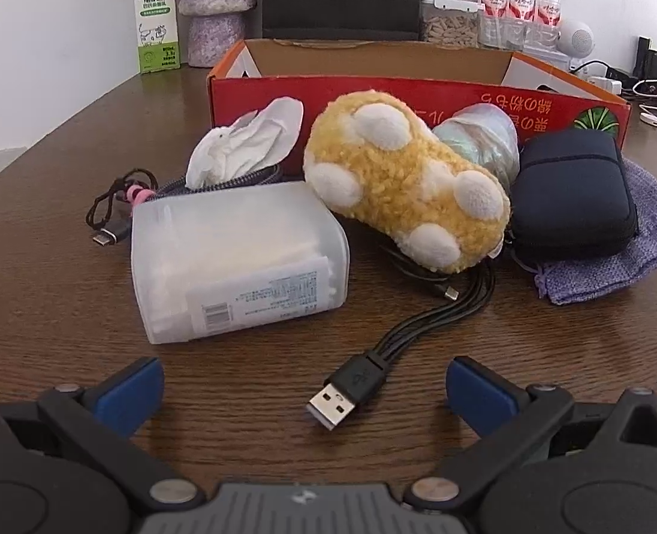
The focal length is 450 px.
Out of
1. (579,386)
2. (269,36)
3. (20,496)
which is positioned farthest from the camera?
(269,36)

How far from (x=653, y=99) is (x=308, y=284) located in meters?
0.944

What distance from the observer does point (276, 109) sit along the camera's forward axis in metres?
0.227

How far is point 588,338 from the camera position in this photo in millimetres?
180

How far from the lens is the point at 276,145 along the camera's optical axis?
0.233m

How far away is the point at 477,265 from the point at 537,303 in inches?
1.46

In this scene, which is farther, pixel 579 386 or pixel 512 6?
pixel 512 6

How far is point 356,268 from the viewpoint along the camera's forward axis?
0.727 ft

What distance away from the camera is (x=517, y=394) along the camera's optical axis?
102 mm

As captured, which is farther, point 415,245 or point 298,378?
point 415,245

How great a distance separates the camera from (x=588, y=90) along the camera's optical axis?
34.0 cm

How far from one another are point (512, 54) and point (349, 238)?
393 mm

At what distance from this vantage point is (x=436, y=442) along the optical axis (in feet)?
0.466

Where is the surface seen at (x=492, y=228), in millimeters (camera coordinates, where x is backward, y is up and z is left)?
(-187, 16, -72)

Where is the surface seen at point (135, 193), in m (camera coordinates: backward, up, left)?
(-0.245, 0.043, 0.114)

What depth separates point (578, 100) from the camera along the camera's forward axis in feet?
0.918

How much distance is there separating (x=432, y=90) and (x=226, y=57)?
0.544ft

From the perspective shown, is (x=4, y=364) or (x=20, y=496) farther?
(x=4, y=364)

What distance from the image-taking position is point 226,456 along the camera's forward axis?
5.34 inches

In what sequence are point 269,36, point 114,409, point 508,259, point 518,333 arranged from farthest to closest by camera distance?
point 269,36 → point 508,259 → point 518,333 → point 114,409

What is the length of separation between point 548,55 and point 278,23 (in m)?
0.465

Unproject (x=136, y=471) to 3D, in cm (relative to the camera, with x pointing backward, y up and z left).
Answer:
(-6.3, -3.4, 3.1)

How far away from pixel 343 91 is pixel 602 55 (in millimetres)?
845
